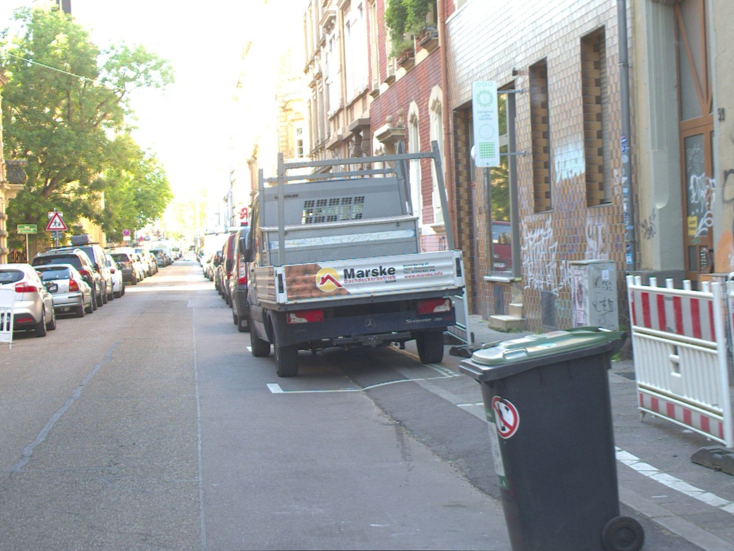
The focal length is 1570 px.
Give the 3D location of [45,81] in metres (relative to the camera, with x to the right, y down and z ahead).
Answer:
(-14.77, -8.87, 72.14)

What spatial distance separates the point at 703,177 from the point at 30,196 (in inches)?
2324

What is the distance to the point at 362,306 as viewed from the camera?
65.3ft

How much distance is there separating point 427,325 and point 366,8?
91.4ft

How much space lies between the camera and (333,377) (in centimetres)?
1782

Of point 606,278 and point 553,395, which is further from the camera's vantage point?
point 606,278

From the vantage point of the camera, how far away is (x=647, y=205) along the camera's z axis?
54.5 feet

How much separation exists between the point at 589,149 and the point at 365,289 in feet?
12.2

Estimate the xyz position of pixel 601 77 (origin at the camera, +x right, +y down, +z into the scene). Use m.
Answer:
(2.78, -2.33, 18.69)

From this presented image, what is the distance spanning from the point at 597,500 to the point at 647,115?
389 inches

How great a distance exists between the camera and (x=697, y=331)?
33.2ft

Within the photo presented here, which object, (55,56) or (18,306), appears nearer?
(18,306)

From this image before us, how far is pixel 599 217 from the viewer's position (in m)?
18.8

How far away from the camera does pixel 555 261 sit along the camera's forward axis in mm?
21363

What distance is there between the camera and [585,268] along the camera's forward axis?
17676 mm

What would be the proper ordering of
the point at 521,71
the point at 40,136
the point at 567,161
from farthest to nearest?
1. the point at 40,136
2. the point at 521,71
3. the point at 567,161

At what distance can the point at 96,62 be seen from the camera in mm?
72834

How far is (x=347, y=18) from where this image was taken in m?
47.6

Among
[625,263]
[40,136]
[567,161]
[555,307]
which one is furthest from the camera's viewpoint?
[40,136]

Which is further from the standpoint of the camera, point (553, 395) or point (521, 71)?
point (521, 71)

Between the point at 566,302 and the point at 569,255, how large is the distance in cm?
70

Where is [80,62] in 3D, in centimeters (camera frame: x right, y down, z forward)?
(-1401, -1034, 7671)

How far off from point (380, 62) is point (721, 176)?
2672cm
